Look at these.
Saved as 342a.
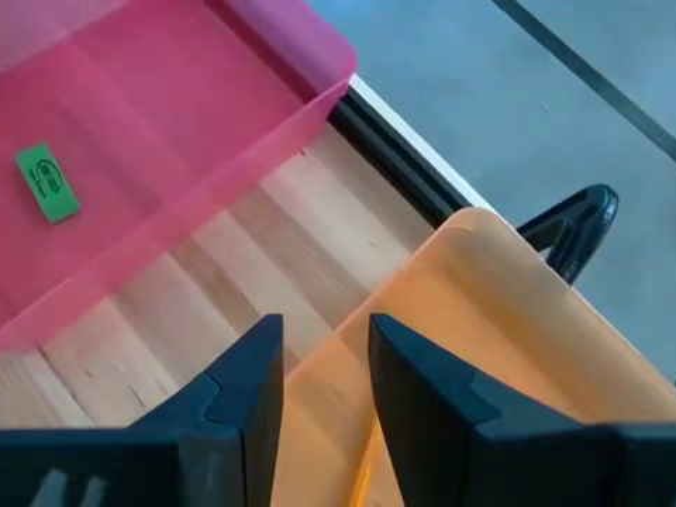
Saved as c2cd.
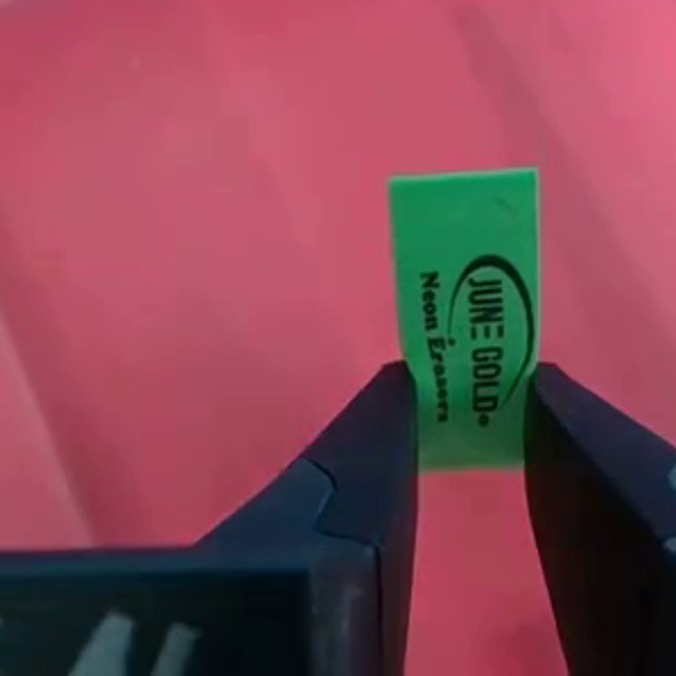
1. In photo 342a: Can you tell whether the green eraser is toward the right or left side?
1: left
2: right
1
